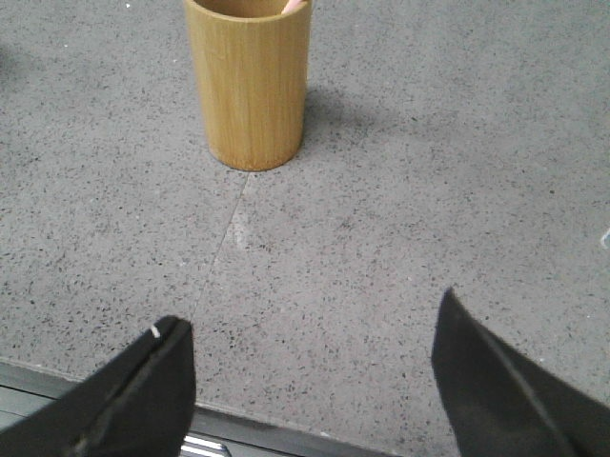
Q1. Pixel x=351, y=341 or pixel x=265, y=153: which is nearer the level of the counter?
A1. Pixel x=351, y=341.

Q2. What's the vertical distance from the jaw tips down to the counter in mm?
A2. Approx. 170 millimeters.

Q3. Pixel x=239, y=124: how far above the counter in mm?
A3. Approx. 50 millimeters.

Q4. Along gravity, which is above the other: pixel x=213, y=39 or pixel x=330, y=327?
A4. Pixel x=213, y=39.

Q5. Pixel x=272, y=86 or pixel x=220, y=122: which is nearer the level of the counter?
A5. Pixel x=220, y=122.

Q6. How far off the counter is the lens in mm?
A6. Approx. 283 millimeters.

